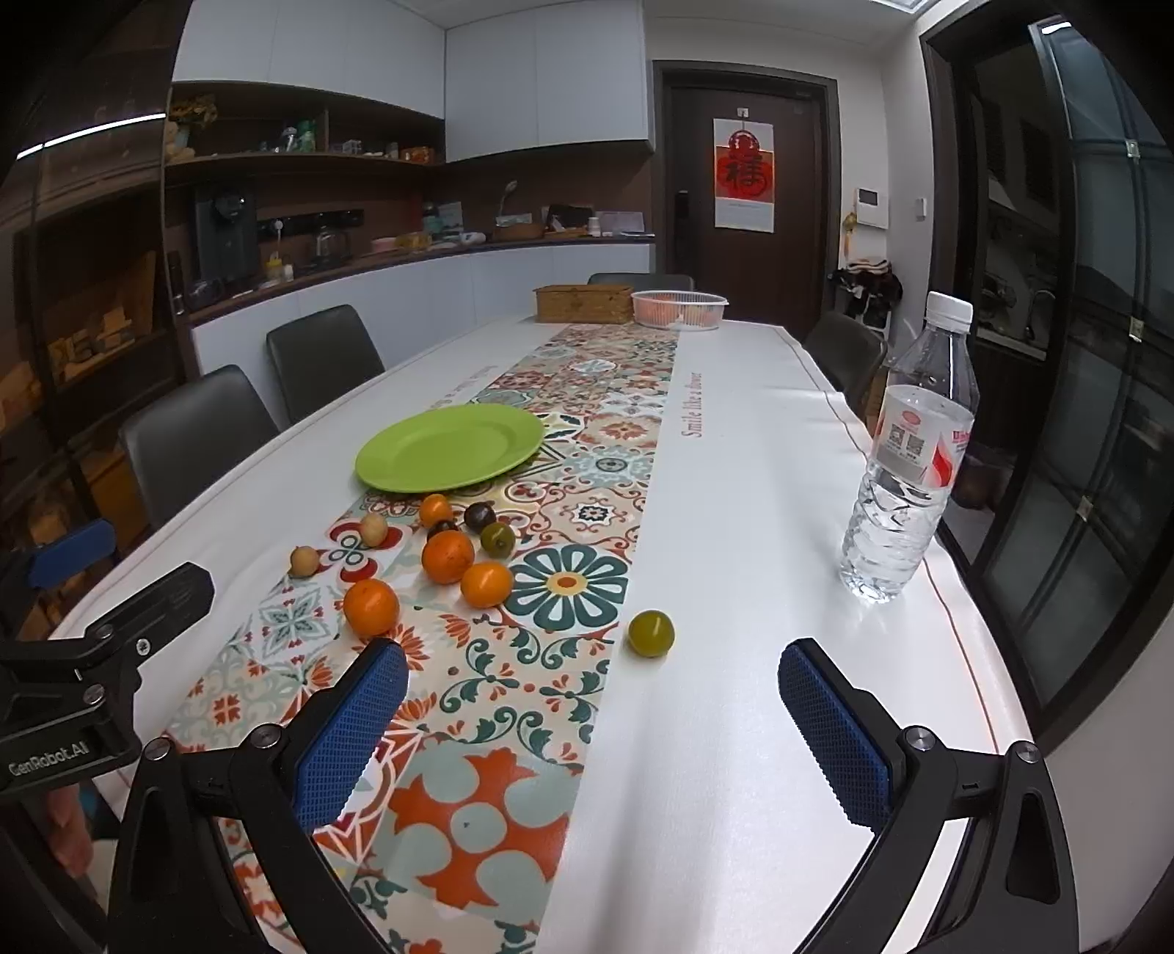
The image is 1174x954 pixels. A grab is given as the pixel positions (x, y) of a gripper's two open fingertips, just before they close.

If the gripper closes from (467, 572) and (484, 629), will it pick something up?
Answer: No

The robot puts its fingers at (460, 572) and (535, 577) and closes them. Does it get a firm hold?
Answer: No

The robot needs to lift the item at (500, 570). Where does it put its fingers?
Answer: [[450, 595], [529, 601]]

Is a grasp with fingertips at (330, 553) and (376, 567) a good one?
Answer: No

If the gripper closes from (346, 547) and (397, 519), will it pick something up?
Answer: Yes

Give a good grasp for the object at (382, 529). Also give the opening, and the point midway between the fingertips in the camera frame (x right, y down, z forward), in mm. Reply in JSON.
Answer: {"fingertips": [[353, 545], [400, 528]], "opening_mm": 47, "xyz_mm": [-193, 28, 369]}

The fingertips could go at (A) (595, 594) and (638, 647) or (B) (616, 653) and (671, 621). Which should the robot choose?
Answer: B

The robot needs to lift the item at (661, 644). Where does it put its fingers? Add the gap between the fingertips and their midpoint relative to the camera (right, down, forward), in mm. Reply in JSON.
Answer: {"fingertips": [[610, 638], [689, 645]], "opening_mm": 50, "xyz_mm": [35, 86, 274]}

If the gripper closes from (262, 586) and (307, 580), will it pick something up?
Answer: No

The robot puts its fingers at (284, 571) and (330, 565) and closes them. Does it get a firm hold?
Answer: Yes

